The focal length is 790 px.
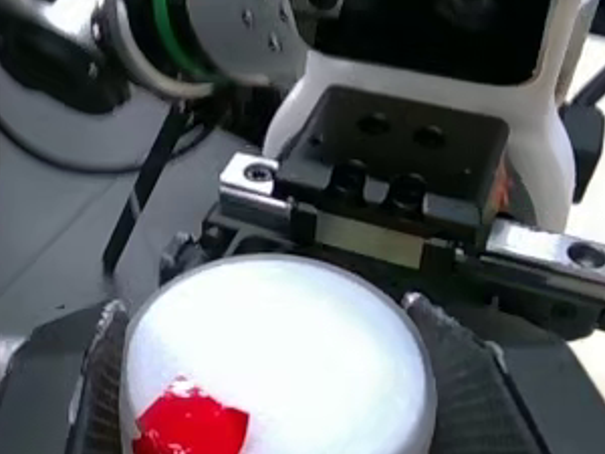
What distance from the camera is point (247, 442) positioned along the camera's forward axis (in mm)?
79

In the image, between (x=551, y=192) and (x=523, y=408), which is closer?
(x=523, y=408)

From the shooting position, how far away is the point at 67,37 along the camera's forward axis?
30.9cm

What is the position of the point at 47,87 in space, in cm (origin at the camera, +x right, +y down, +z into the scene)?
(-10.9, -6.0, 33.2)

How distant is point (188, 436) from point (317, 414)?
0.046ft

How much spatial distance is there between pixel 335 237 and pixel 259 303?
0.172 ft

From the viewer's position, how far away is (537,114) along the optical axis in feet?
0.488

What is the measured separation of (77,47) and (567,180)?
0.210m

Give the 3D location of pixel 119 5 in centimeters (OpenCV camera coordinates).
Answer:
(-6.9, -8.4, 29.7)

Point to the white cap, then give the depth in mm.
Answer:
(275, 376), 87 mm

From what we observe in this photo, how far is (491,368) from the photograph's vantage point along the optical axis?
0.078m

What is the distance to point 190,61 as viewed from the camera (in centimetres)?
30.1

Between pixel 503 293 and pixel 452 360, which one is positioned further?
pixel 503 293

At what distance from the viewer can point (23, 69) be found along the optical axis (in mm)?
324

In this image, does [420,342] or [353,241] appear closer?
[420,342]

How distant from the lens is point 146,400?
82mm

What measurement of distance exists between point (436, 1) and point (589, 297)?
0.184 feet

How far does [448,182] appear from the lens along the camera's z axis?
143 mm
